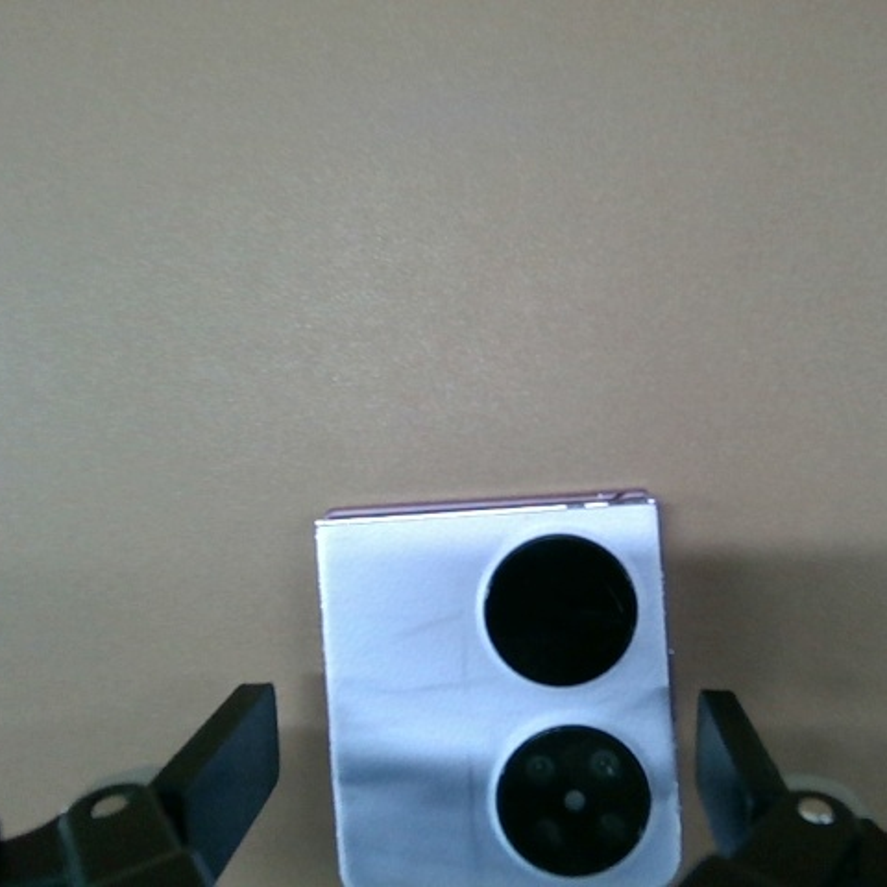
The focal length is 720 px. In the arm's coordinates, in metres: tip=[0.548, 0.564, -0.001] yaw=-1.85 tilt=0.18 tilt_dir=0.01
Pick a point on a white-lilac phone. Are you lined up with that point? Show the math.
White-lilac phone: at (494, 693)
Going straight down, the gripper lands at: (493, 706)
Error right in the picture ≈ 0.003 m
Error up in the picture ≈ 0.009 m
Picture right, in the arm's axes = (cos(yaw), sin(yaw)) = (cos(-1.85), sin(-1.85)) = (-0.276, -0.961)
Picture up, in the arm's axes = (-sin(yaw), cos(yaw)) = (0.961, -0.276)
Move = error right × picture right + error up × picture up = 0.003 × (-0.276, -0.961) + 0.009 × (0.961, -0.276) = (0.008, -0.005) m
Goal = tip + move = (0.548, 0.564) + (0.008, -0.005) = (0.556, 0.559) m
Length of the move = √(0.008² + (-0.005)²) = 0.009 m
Lined up (within 0.02 m)? 0.009 < 0.02, so yes
